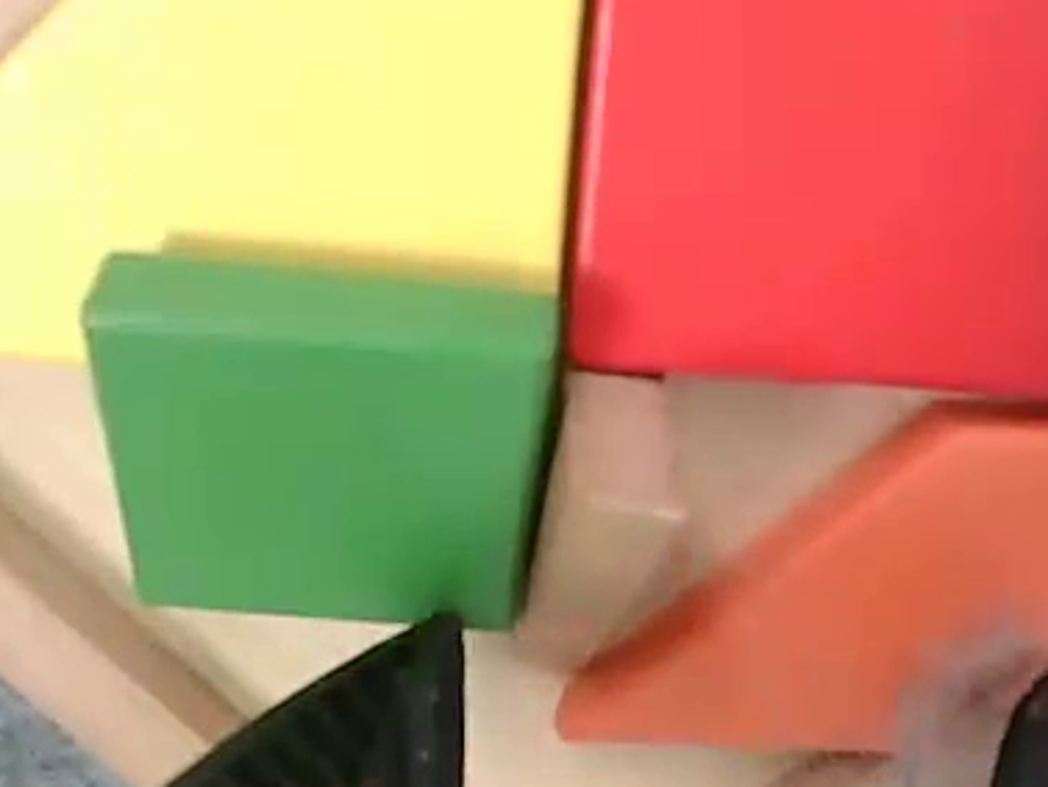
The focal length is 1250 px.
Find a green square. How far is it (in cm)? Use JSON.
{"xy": [326, 435], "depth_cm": 10.3}
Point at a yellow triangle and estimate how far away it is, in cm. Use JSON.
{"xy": [298, 101], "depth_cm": 10.1}
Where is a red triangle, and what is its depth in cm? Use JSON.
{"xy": [882, 129], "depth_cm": 10.1}
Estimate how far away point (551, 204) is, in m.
0.104
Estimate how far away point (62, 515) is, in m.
0.122
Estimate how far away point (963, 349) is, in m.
0.108
